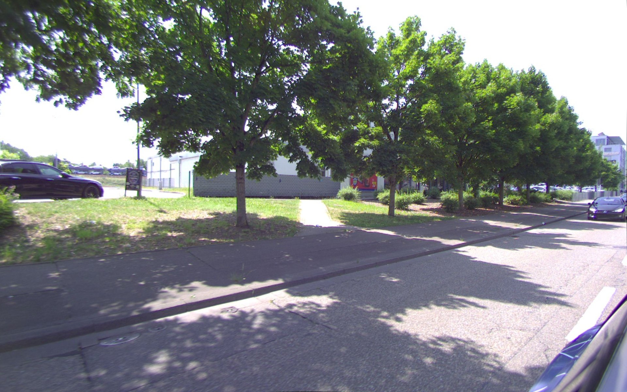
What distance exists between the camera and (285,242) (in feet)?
27.3

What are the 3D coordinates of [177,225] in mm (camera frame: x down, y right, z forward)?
(967, -3962, 9746)

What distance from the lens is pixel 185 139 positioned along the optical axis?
40.1 ft

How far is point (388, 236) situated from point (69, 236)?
833 centimetres

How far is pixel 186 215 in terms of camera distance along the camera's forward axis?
1174cm

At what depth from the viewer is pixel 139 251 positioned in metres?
6.57

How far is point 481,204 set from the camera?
71.4 ft

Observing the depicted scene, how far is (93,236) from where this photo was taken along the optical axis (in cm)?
763

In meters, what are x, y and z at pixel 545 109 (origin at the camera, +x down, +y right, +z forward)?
(-5.26, 15.58, 21.38)

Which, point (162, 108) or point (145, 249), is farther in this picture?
point (162, 108)

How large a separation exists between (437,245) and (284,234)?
4.29 metres

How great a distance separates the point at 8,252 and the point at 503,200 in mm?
35325

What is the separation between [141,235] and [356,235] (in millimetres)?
5838

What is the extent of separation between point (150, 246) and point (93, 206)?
535cm

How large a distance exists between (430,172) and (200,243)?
512 inches

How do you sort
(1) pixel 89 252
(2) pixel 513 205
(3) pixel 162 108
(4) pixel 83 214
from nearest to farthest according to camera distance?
1. (1) pixel 89 252
2. (3) pixel 162 108
3. (4) pixel 83 214
4. (2) pixel 513 205

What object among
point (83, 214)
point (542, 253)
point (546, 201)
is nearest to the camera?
point (542, 253)

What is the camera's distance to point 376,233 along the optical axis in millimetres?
10393

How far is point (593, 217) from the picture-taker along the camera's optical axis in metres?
19.4

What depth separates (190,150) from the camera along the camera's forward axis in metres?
12.0

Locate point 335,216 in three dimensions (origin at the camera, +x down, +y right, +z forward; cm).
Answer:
(103, 116, 1413)

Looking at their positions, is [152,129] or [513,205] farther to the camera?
[513,205]

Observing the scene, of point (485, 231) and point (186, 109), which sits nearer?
point (186, 109)
